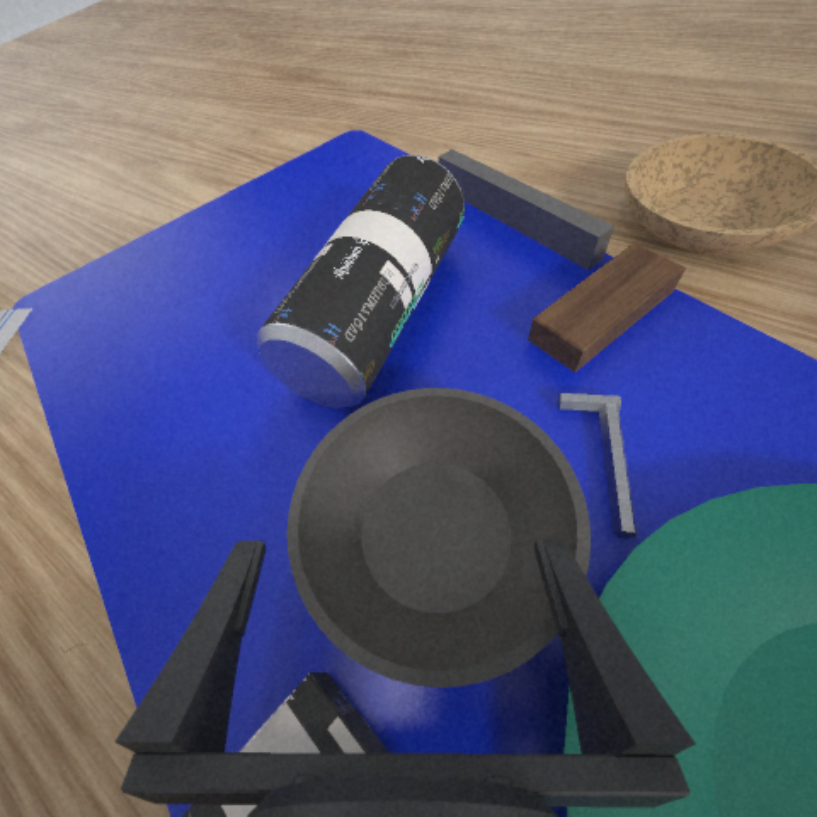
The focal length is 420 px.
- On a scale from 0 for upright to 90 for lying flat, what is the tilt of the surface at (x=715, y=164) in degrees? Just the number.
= 39
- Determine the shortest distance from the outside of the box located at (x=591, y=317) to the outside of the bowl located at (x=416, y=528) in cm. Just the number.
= 5.3
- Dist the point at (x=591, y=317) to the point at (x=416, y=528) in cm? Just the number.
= 12.3
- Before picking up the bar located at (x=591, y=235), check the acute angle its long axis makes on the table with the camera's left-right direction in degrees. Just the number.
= 52
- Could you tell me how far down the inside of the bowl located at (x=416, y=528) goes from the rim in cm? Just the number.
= 2.5
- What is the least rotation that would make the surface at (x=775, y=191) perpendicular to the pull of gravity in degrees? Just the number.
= 46
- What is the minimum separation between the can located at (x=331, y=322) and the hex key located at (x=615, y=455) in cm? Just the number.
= 7.7
